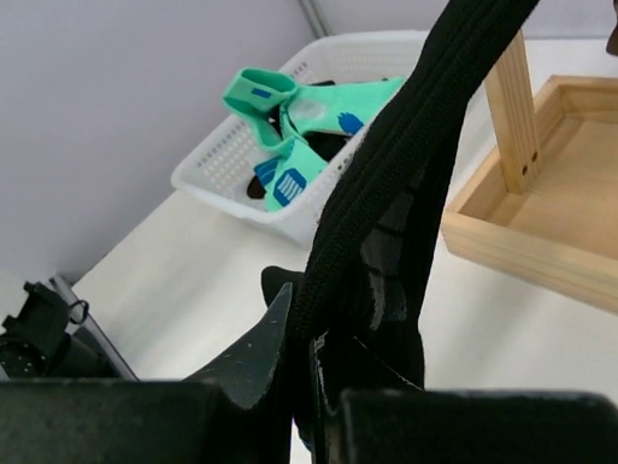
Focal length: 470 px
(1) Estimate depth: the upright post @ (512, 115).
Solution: 434 millimetres.
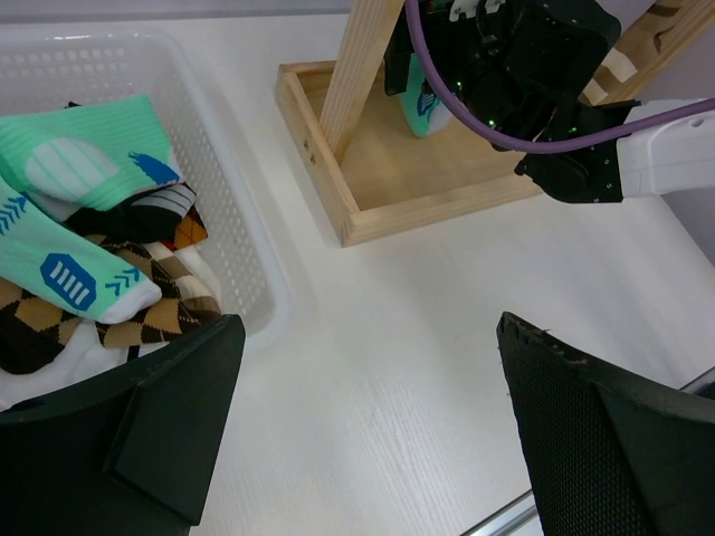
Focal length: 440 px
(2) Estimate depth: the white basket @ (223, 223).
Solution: 406 millimetres.
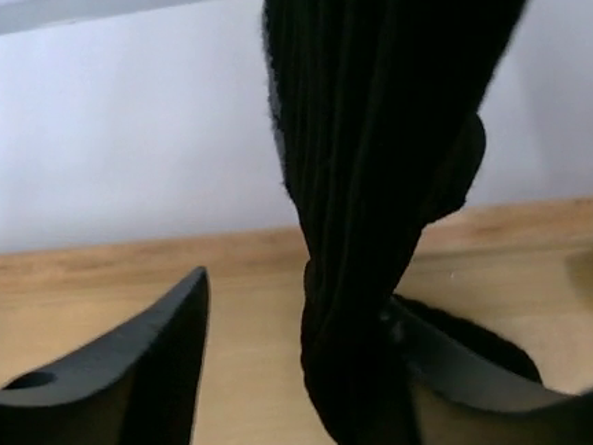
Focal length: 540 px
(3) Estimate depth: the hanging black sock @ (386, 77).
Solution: 61 millimetres.
